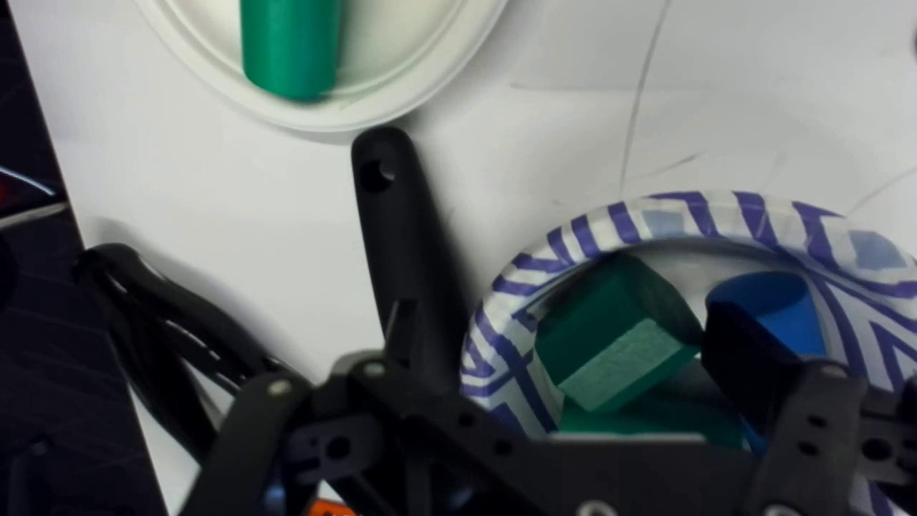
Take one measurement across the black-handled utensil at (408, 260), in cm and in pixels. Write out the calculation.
Real span: about 3.1 cm
Endpoints: (369, 270), (448, 251)
Span in pixels = sqrt((448 - 369)^2 + (270 - 251)^2) = 81 px
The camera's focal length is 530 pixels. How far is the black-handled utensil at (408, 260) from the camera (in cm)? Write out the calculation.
Depth = focal length * real span / span in pixels = 530 * 3.1 / 81 = 20.3 cm
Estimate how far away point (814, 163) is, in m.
0.164
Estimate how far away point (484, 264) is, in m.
0.211
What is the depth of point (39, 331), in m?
1.745
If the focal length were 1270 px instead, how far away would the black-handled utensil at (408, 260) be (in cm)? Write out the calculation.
Depth = focal length * real span / span in pixels = 1270 * 3.1 / 81 = 48.6 cm
